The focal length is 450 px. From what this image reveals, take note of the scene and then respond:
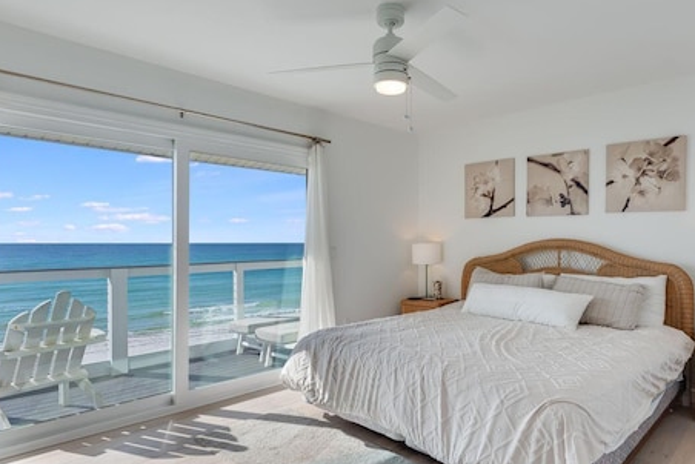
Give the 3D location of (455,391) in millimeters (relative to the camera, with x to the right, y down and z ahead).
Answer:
(537, 780, 2127)

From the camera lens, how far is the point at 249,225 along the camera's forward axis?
4.08 metres

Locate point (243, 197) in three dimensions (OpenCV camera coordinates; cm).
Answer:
(-87, -30, 404)

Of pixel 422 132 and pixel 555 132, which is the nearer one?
pixel 555 132

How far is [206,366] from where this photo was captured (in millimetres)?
3832

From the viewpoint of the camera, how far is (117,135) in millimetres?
3378

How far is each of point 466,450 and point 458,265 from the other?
304cm

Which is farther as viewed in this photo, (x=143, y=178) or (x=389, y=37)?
(x=143, y=178)

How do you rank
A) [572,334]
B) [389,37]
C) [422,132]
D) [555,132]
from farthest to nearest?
[422,132] → [555,132] → [572,334] → [389,37]

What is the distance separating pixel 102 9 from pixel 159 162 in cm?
117

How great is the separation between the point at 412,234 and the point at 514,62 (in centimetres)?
255

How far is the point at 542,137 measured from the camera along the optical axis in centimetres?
415

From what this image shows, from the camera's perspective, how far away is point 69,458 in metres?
2.90

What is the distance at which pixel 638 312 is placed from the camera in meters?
3.10

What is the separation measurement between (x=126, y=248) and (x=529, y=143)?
3.61 m

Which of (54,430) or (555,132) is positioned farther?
(555,132)

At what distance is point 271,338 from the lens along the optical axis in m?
4.23

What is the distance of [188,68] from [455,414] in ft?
9.97

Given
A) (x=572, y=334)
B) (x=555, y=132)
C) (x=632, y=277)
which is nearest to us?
(x=572, y=334)

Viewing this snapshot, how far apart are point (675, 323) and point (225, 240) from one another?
3.68 metres

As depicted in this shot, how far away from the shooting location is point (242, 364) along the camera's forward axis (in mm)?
4027

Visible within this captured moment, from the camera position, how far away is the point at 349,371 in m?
2.74

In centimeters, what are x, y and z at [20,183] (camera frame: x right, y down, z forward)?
(-202, -30, 311)
